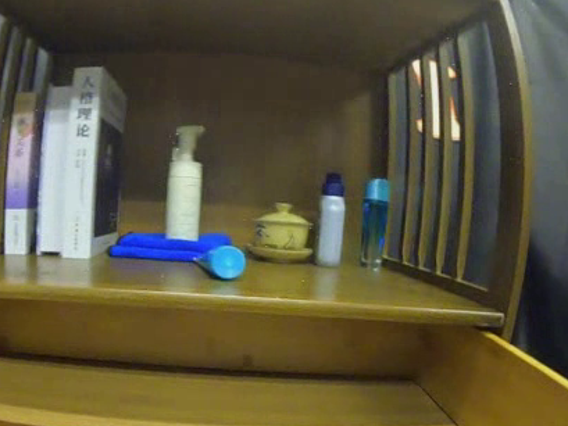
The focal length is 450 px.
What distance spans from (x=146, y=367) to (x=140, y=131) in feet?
1.38

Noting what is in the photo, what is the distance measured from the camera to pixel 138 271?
1.380ft

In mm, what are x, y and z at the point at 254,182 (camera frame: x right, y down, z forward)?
(-43, -54, 699)

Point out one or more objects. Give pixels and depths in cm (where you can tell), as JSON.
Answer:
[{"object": "countertop", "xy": [343, 290]}, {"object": "white pump bottle", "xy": [185, 185], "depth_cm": 57.4}, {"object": "blue bottle", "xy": [374, 222], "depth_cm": 63.2}, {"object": "saucer", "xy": [282, 254], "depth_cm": 57.6}]

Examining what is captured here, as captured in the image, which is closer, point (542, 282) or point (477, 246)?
point (477, 246)

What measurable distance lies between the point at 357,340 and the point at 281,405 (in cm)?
12.1

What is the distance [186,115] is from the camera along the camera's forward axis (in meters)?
0.68

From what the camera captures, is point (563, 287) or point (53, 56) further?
point (563, 287)

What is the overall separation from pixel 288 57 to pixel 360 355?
1.726 feet

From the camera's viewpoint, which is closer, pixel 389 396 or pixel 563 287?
pixel 389 396

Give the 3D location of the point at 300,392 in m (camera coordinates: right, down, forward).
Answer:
(0.021, 0.199, 0.415)

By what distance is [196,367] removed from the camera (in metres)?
0.43

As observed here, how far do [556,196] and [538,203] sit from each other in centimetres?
5.9

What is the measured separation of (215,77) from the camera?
0.69 meters

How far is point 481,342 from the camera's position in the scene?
0.36 meters

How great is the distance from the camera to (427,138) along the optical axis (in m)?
0.57

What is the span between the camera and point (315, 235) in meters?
0.61

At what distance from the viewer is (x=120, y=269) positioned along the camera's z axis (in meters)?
0.42
